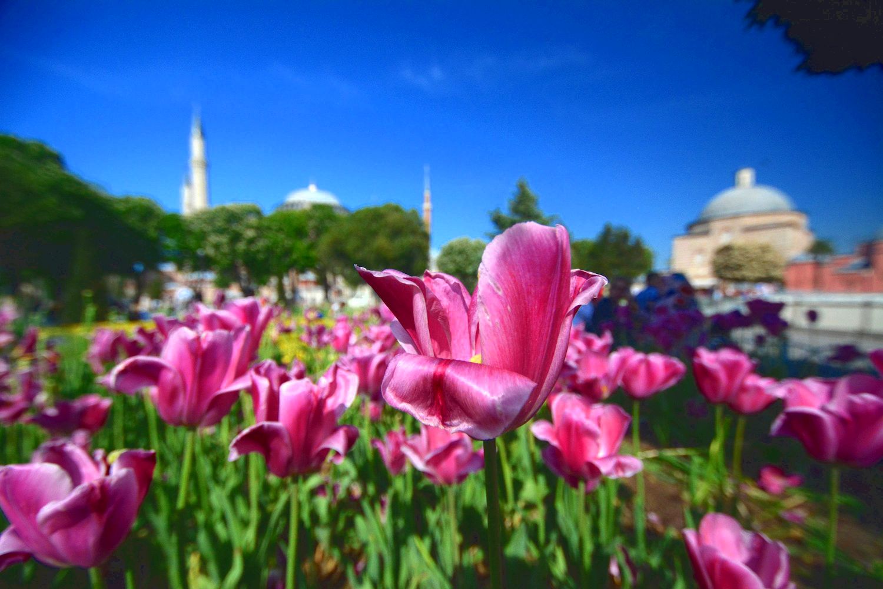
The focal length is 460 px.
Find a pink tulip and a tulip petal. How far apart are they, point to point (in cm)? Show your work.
Pink tulip: pixel (485, 332), depth: about 17.4 cm
Tulip petal: pixel (455, 393), depth: about 16.1 cm
Gap across the image: about 2.3 cm
Depth gap = 17.4 - 16.1 = 1.3 cm
Straight-line distance = sqrt(gap across the image^2 + depth gap^2) = sqrt(2.3^2 + 1.3^2) = 2.6 cm
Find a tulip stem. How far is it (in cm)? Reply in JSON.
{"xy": [638, 480], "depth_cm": 40.8}
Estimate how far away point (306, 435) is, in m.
0.254
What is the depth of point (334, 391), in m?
0.263
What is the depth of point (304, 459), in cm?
25.9
